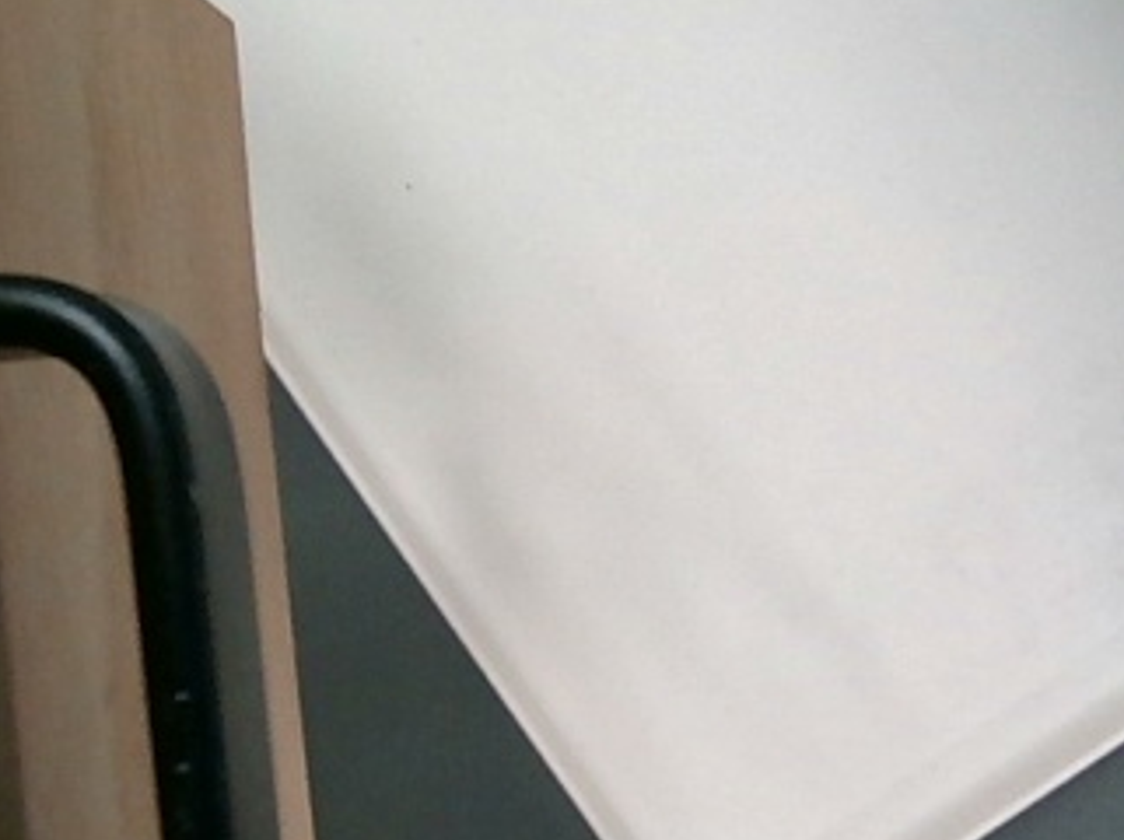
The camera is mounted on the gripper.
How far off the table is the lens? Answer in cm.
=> 38.5
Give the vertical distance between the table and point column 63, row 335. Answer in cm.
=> 25.8
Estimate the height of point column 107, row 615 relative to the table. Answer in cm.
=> 21.5
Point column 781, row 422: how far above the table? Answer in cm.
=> 0.0
